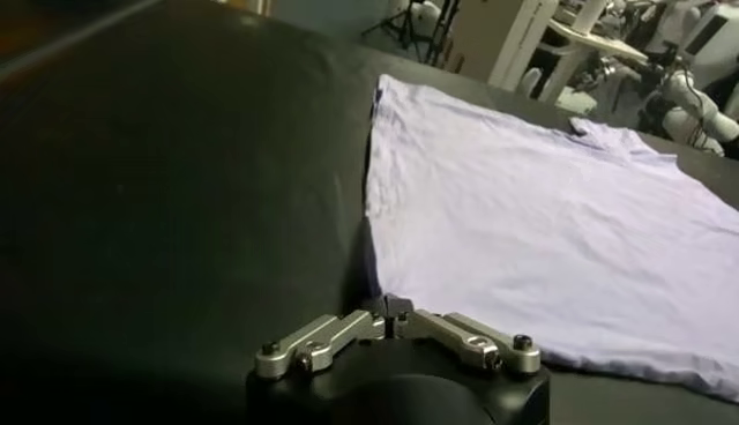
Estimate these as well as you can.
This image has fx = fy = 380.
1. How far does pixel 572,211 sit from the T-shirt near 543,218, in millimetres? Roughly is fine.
~52 millimeters
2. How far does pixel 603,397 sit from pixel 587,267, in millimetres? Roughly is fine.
~123 millimeters
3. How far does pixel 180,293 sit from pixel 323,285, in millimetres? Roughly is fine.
~89 millimeters
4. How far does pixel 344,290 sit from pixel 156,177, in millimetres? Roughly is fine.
~171 millimeters
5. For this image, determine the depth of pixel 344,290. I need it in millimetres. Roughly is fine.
~261 millimeters
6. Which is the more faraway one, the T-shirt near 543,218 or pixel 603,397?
the T-shirt near 543,218
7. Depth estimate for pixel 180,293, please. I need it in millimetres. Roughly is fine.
~227 millimeters
